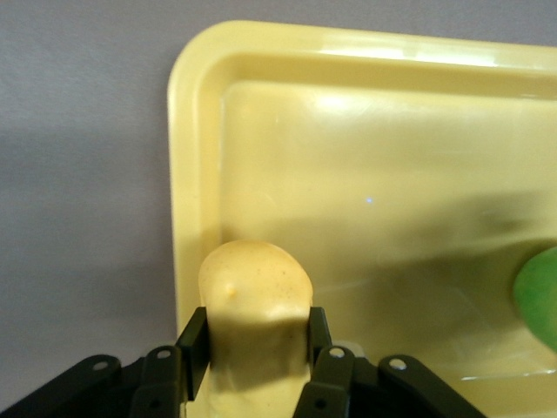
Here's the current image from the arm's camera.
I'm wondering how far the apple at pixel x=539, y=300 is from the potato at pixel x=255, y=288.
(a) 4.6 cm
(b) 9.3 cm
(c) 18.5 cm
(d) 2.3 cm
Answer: (c)
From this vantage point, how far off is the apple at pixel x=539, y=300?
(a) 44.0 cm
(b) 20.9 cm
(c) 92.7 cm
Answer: (b)
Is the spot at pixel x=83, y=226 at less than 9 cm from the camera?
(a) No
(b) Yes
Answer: (a)
